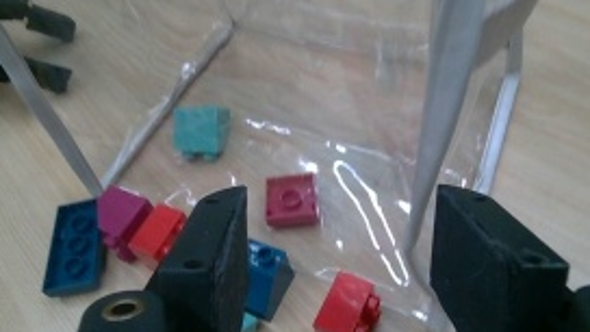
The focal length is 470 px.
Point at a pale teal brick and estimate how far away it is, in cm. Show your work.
Pixel: (202, 131)
Endpoints: (175, 130), (227, 134)
Apparent span = √((227 - 175)² + (134 - 130)²) = 52 px
Real span ≈ 3.5 cm
Depth = focal length × real span / apparent span = 470 × 3.5 / 52 = 31.6 cm
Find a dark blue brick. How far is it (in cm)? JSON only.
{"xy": [74, 246], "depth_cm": 30.0}
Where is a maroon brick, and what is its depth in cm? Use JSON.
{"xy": [293, 198], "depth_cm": 29.2}
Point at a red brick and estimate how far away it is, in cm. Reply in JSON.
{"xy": [348, 311], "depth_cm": 22.4}
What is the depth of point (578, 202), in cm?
27.2
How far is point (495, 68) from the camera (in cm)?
34.4
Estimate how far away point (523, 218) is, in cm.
27.1
